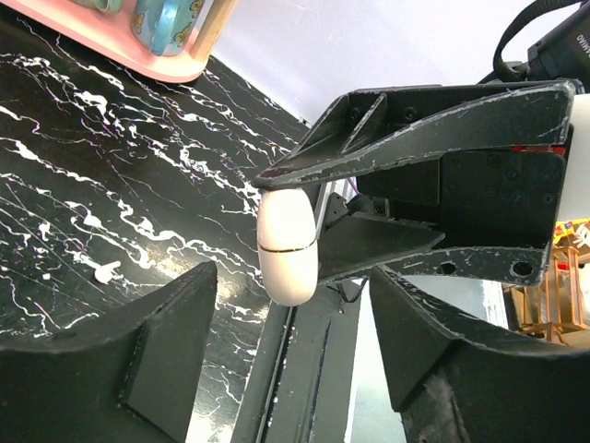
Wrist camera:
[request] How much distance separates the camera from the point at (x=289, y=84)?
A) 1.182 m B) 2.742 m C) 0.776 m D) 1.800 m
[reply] C) 0.776 m
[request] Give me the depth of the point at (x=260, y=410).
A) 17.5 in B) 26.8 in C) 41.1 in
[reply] A) 17.5 in
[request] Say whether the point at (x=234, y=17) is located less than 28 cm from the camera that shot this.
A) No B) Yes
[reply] A) No
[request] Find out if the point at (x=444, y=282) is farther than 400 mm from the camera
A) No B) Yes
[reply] B) Yes
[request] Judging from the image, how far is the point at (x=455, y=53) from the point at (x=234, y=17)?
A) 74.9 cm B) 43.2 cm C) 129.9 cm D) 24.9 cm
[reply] B) 43.2 cm
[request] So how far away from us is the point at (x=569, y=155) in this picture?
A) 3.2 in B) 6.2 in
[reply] B) 6.2 in
